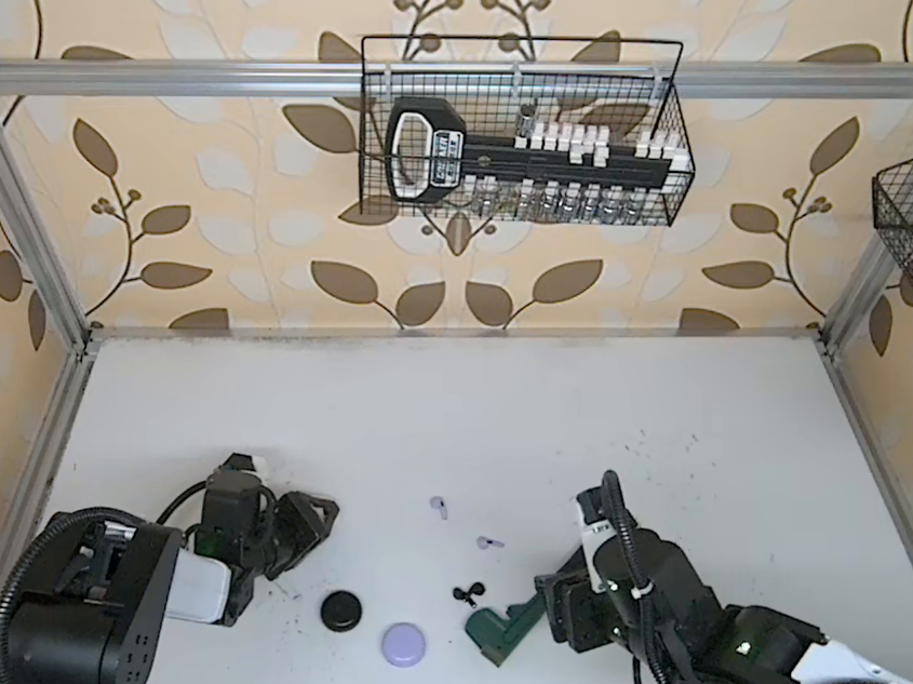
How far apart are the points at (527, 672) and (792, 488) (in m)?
0.444
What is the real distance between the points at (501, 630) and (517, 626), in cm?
1.9
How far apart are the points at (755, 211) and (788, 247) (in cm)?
9.0
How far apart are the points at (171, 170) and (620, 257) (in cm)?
63.7
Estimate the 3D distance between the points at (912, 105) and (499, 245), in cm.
53.0
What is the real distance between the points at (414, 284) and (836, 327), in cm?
65.2
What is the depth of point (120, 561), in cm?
58.0
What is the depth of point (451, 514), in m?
1.022
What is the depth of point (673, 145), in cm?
83.2
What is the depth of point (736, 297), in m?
1.200
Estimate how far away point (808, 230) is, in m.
1.107
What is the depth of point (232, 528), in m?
0.795
